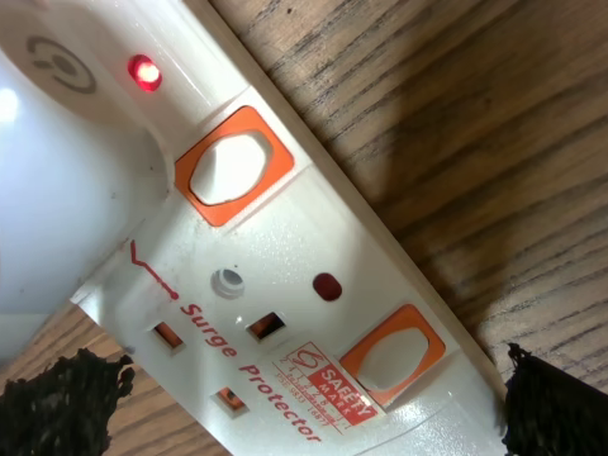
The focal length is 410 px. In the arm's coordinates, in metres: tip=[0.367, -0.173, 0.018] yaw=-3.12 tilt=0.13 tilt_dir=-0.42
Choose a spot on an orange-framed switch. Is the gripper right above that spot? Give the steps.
Orange-framed switch: at (232, 166)
Spot straight below the gripper: (313, 376)
Error right in the image ≈ -0.016 m
Error up in the image ≈ 0.048 m
Image right, in the arm's axes = (cos(yaw), sin(yaw)) = (cos(-3.12), sin(-3.12)) = (-1.000, -0.022)
Image up, in the arm's axes = (-sin(yaw), cos(yaw)) = (0.022, -1.000)
Move = error right * image right + error up * image up = -0.016 * (-1.000, -0.022) + 0.048 * (0.022, -1.000) = (0.017, -0.048) m
Goal = tip + move = (0.367, -0.173) + (0.017, -0.048) = (0.384, -0.221) m
Distance to move = sqrt(0.017^2 + (-0.048)^2) = 0.051 m
Lined up (within 0.02 m)? 0.051 >= 0.02, so no
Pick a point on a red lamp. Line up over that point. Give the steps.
Red lamp: at (143, 71)
Spot straight below the gripper: (313, 376)
Error right in the image ≈ -0.032 m
Error up in the image ≈ 0.066 m
Image right, in the arm's axes = (cos(yaw), sin(yaw)) = (cos(-3.12), sin(-3.12)) = (-1.000, -0.022)
Image up, in the arm's axes = (-sin(yaw), cos(yaw)) = (0.022, -1.000)
Move = error right * image right + error up * image up = -0.032 * (-1.000, -0.022) + 0.066 * (0.022, -1.000) = (0.033, -0.065) m
Goal = tip + move = (0.367, -0.173) + (0.033, -0.065) = (0.400, -0.238) m
Distance to move = sqrt(0.033^2 + (-0.065)^2) = 0.073 m
Lined up already (within 0.02 m)? 0.073 >= 0.02, so no
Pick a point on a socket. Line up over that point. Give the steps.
Socket: at (294, 271)
Spot straight below the gripper: (313, 376)
Error right in the image ≈ -0.003 m
Error up in the image ≈ 0.027 m
Image right, in the arm's axes = (cos(yaw), sin(yaw)) = (cos(-3.12), sin(-3.12)) = (-1.000, -0.022)
Image up, in the arm's axes = (-sin(yaw), cos(yaw)) = (0.022, -1.000)
Move = error right * image right + error up * image up = -0.003 * (-1.000, -0.022) + 0.027 * (0.022, -1.000) = (0.004, -0.027) m
Goal = tip + move = (0.367, -0.173) + (0.004, -0.027) = (0.371, -0.200) m
Distance to move = sqrt(0.004^2 + (-0.027)^2) = 0.027 m
Lined up already (within 0.02 m)? 0.027 >= 0.02, so no
